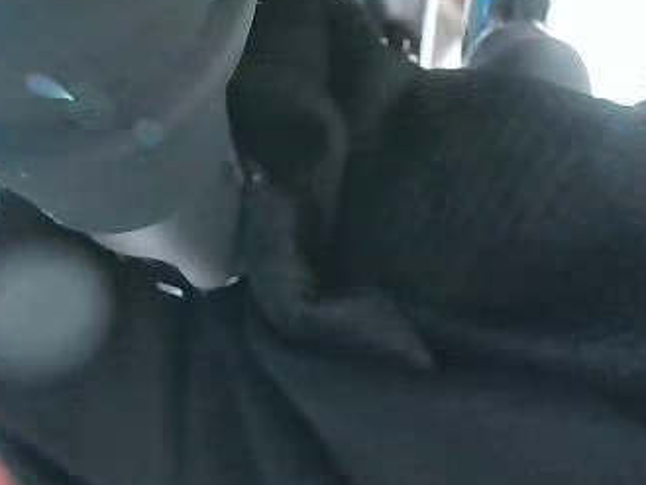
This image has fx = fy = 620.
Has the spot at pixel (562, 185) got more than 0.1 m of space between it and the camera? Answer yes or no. no
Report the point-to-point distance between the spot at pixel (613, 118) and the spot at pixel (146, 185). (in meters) 0.055 m
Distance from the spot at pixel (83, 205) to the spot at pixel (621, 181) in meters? 0.059 m
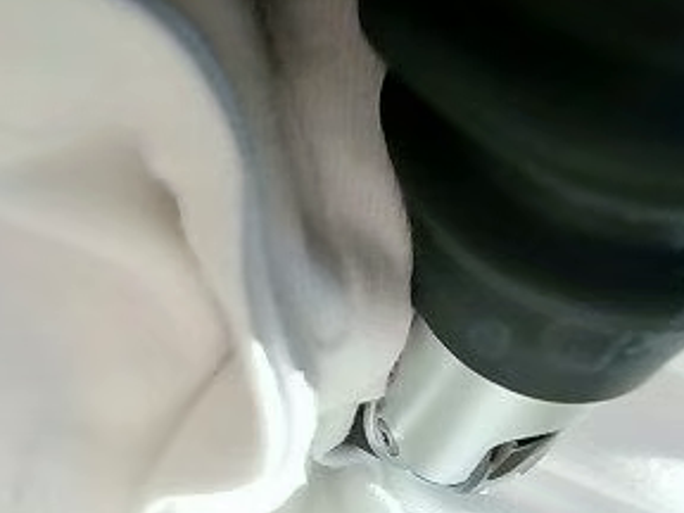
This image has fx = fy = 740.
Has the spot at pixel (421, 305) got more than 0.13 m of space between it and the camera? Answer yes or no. no
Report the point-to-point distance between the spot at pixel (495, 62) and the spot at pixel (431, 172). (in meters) 0.011 m
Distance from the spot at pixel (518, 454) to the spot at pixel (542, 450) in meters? 0.008 m
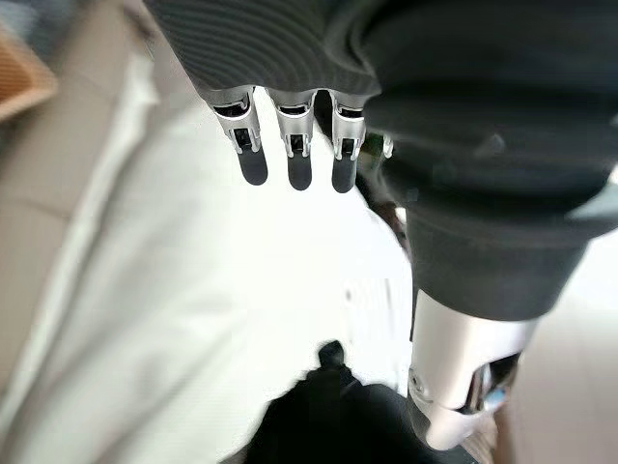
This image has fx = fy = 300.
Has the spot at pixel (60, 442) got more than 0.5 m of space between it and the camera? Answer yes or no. no
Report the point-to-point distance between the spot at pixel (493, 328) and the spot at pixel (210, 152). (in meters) 0.467 m
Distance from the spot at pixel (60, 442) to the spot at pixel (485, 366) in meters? 0.386 m
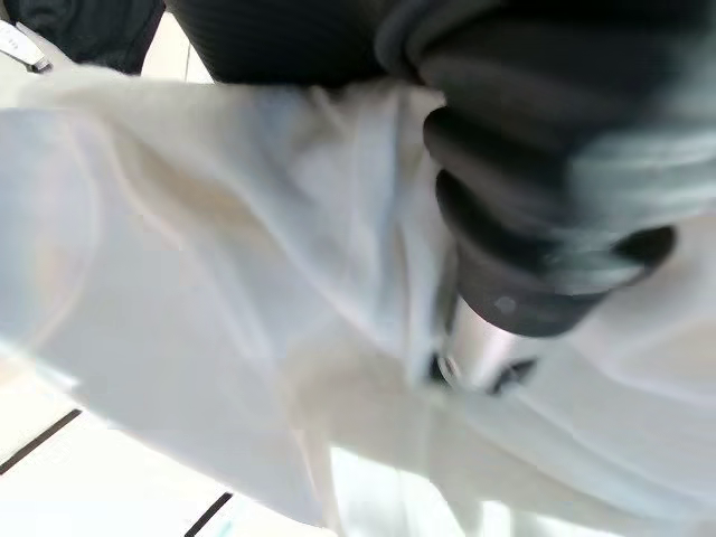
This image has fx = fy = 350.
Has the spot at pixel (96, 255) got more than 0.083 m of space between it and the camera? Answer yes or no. yes
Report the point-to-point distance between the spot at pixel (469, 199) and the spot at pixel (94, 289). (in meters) 0.114 m
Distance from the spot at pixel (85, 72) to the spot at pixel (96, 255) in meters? 0.050 m
